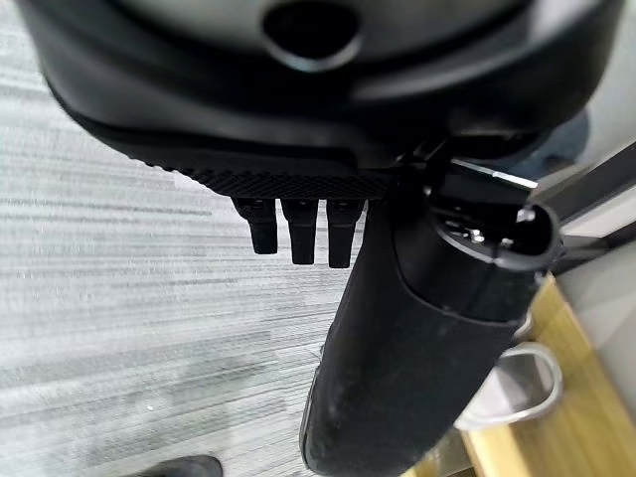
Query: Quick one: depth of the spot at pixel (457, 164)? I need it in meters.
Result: about 0.059 m
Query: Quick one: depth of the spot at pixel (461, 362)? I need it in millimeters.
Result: about 65 mm
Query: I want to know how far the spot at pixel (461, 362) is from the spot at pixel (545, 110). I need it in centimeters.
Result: about 5.0 cm
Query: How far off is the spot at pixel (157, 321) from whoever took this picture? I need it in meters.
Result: about 0.523 m
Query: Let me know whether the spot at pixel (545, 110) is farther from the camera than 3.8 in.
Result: no
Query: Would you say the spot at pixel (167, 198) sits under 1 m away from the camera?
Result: yes
